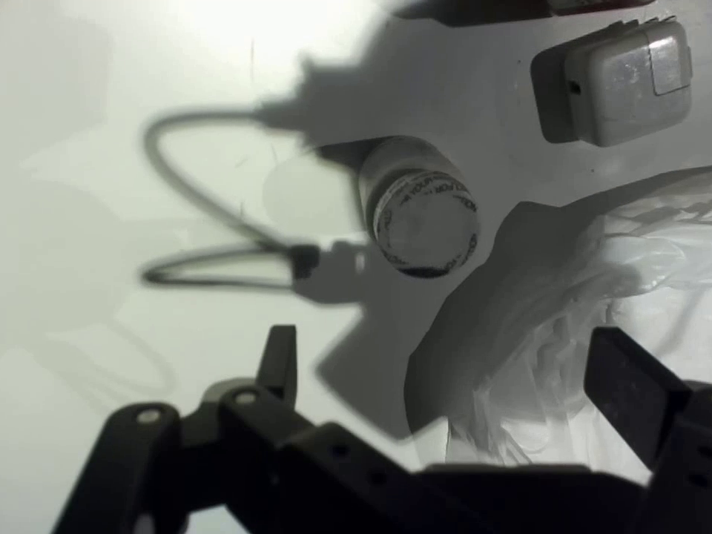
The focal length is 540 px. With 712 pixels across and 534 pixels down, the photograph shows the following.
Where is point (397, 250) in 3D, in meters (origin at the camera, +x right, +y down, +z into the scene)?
(0.016, -0.006, 0.208)

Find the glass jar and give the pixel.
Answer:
(423, 219)

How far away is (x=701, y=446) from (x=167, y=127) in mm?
254

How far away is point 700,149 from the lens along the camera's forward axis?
28.3 cm

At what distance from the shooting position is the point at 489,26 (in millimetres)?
258

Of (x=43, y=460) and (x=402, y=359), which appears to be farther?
(x=43, y=460)

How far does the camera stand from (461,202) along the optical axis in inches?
7.96

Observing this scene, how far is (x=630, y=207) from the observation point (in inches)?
11.37

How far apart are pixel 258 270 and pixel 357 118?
9.8 centimetres

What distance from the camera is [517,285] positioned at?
30.7 cm

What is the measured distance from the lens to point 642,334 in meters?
0.317

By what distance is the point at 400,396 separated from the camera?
0.337 m

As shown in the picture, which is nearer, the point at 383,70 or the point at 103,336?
the point at 383,70

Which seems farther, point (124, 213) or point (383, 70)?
point (124, 213)

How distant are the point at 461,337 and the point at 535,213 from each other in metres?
0.083

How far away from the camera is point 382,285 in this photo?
0.307m

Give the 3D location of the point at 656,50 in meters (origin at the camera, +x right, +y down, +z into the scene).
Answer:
(0.128, -0.093, 0.237)

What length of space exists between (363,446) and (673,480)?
4.8cm
